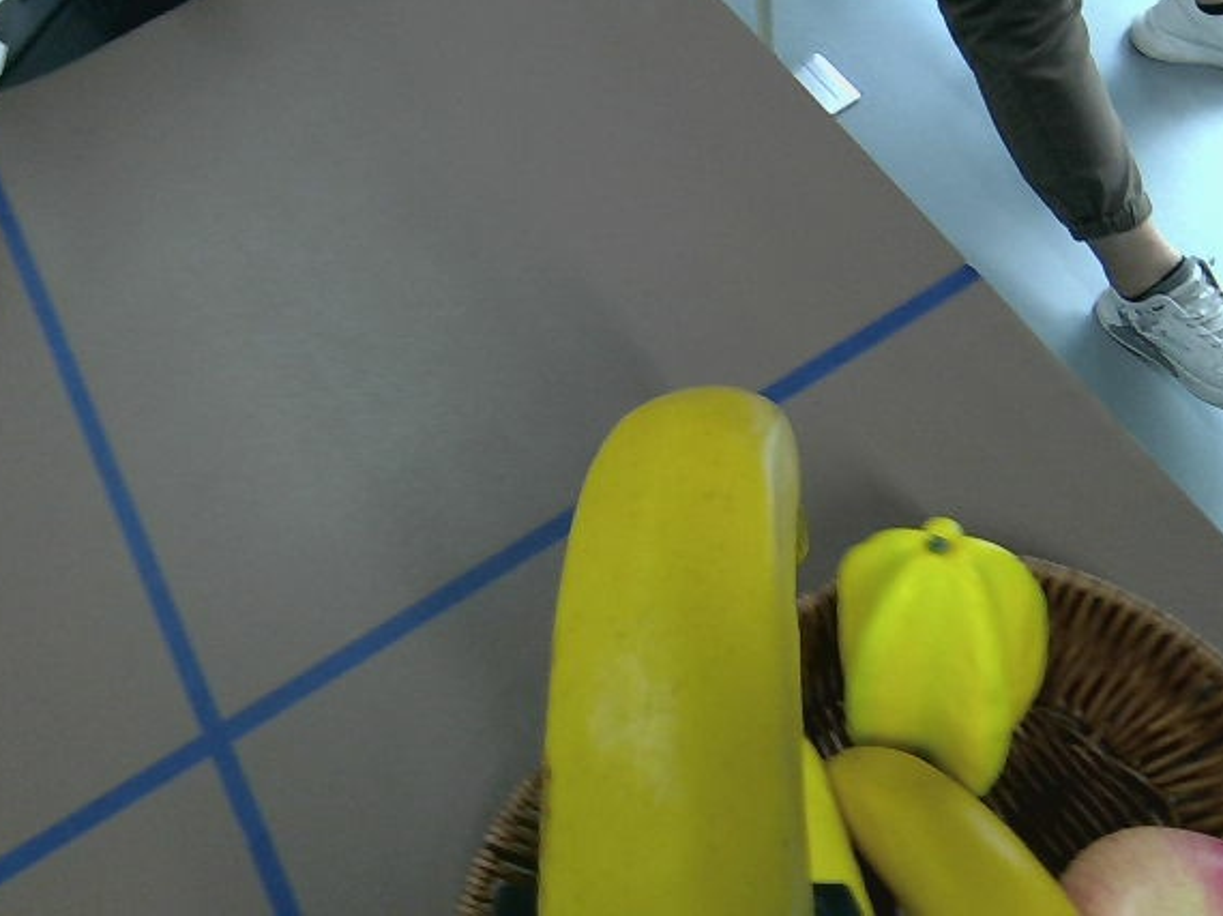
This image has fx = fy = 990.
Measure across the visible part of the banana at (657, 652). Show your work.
Real span ~ 3.4 cm
Opposite edges: (554, 652), (797, 652)
Apparent span = 797 - 554 = 243 px
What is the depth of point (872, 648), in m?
0.340
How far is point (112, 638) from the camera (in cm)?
46.4
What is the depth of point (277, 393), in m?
0.505
